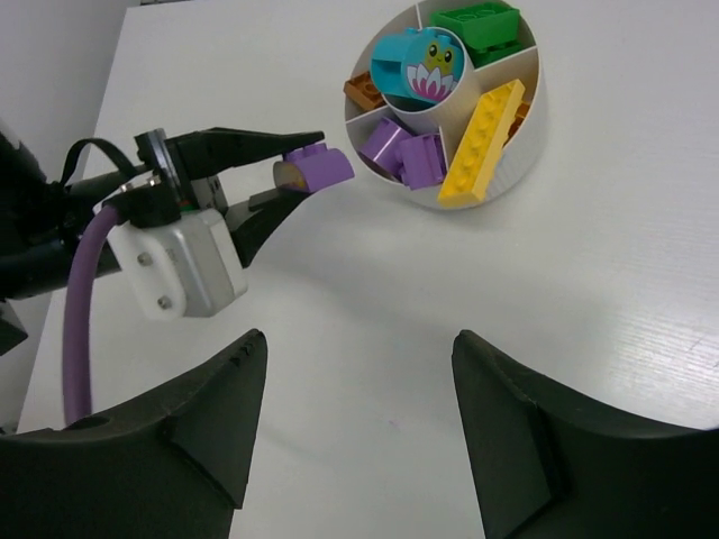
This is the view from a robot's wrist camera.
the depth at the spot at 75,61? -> 700 millimeters
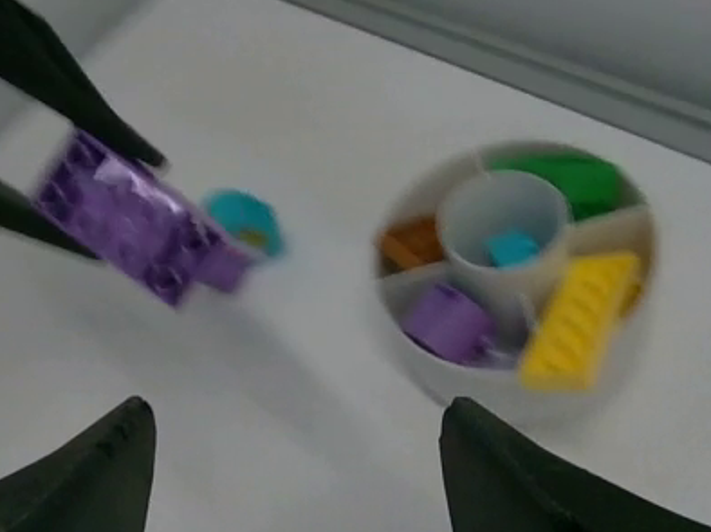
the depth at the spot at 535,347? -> 334 millimeters
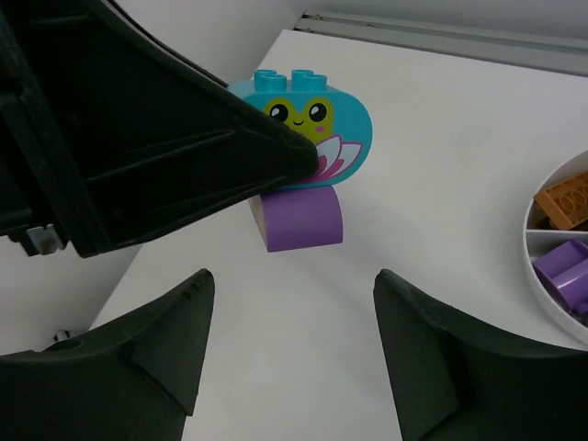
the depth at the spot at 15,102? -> 85 millimeters
